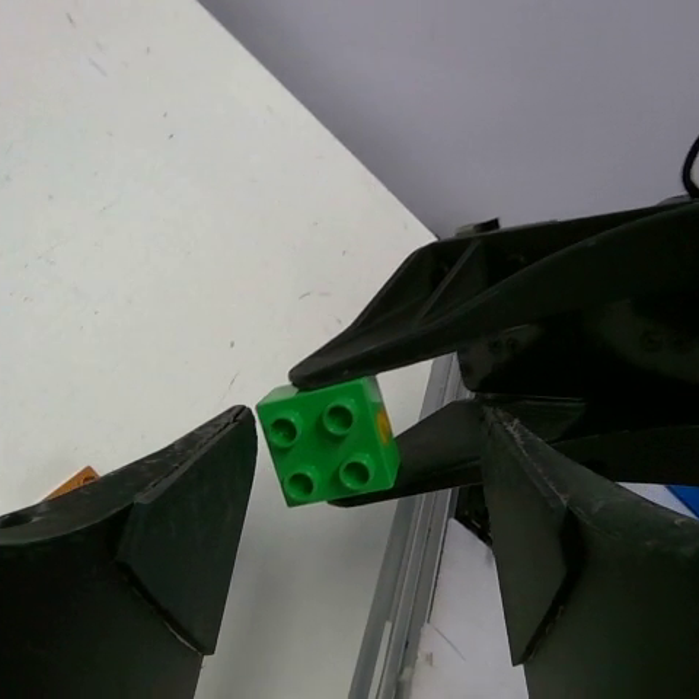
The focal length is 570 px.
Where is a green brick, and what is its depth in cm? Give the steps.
Location: (328, 436)
Edges: (319, 389), (340, 496)
Apparent size = √((340 - 319)² + (496 - 389)²) = 109 px
Actual size ≈ 3.1 cm
Distance from the camera = focal length · actual size / apparent size = 570 · 3.1 / 109 = 16.2 cm
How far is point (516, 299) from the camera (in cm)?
15.8
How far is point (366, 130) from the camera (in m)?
0.67
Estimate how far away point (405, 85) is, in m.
0.62
